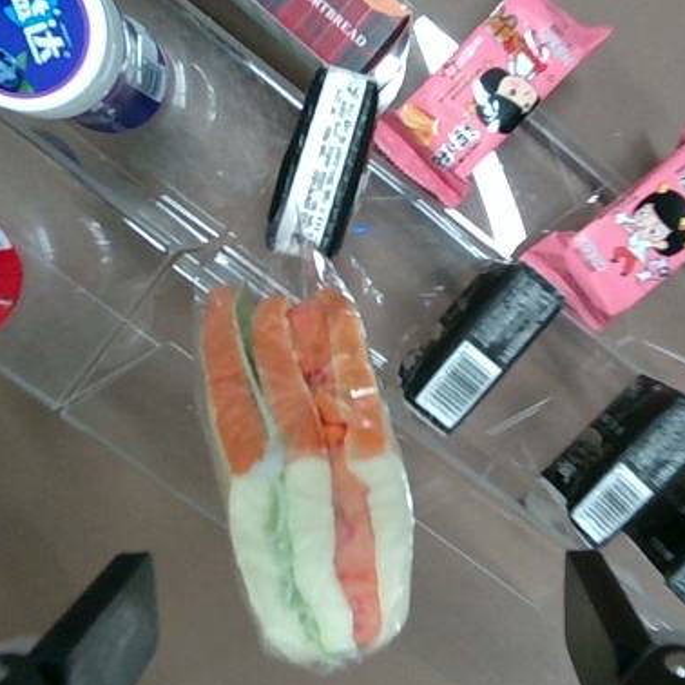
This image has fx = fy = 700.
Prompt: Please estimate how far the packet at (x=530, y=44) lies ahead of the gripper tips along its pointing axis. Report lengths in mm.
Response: Approx. 208mm

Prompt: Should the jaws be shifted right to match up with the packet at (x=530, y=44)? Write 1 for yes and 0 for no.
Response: 1

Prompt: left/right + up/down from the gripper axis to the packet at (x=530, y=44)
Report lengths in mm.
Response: 67mm right; 162mm up

